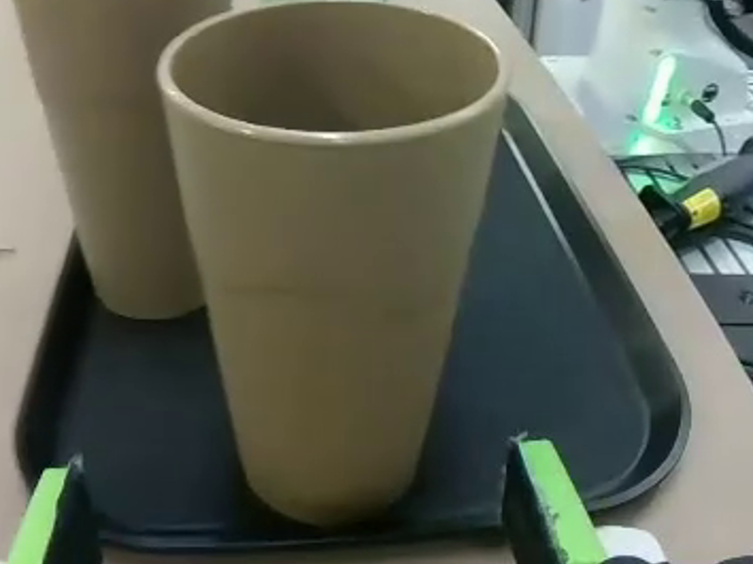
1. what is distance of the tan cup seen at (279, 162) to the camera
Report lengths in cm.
15.7 centimetres
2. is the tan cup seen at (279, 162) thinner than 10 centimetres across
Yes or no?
Yes
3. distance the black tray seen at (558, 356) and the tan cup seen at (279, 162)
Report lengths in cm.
20.6 centimetres
